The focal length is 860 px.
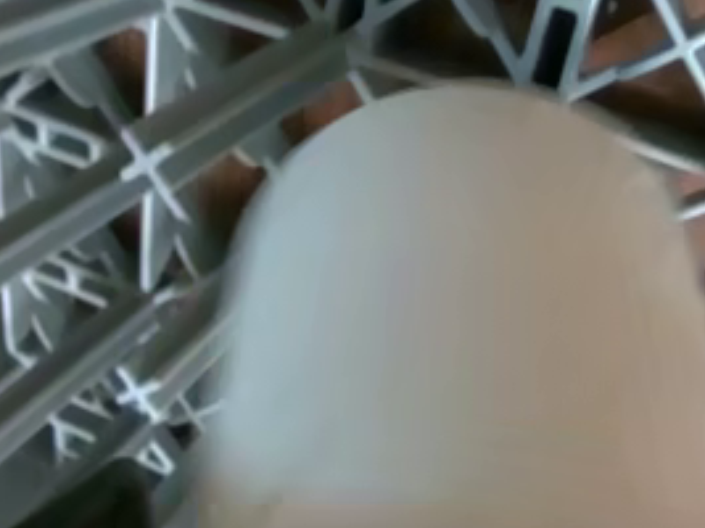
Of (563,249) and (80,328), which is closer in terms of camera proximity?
(563,249)

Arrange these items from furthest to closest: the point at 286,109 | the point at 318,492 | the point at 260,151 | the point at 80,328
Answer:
the point at 80,328
the point at 260,151
the point at 286,109
the point at 318,492

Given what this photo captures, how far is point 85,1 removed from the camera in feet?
0.651

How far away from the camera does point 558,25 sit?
0.617ft

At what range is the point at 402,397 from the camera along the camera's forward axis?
8.5cm

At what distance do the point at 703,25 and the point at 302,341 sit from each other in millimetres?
124

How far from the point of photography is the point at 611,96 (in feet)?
0.628

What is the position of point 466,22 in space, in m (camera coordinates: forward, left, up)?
(0.197, -0.027, 0.057)

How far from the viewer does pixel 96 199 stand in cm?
22.7

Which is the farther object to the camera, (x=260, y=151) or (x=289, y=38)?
(x=260, y=151)

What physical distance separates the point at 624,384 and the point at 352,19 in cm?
14.4

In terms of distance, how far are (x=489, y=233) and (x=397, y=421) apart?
24 millimetres

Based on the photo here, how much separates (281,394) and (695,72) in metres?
0.127

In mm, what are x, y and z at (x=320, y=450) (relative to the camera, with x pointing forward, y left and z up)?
(85, 3, -18)

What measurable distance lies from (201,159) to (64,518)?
3.40 inches

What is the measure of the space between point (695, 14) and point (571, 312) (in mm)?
117

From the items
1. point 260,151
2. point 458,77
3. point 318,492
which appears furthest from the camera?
point 260,151

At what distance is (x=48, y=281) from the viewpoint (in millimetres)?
293

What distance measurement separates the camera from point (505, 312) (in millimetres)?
89

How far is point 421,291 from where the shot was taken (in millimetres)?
92

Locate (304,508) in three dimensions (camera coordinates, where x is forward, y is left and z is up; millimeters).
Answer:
(82, 4, -23)

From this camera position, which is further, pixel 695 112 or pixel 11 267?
pixel 11 267

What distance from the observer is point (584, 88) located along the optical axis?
0.190m
